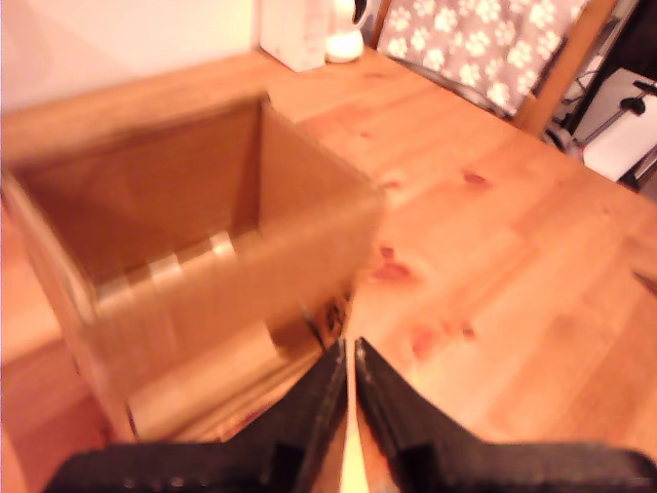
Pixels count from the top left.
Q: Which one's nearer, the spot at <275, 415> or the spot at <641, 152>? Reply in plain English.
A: The spot at <275, 415> is nearer.
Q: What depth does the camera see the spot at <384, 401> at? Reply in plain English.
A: Somewhere near 0.091 metres.
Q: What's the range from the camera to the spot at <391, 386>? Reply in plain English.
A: Estimated at 0.097 metres.
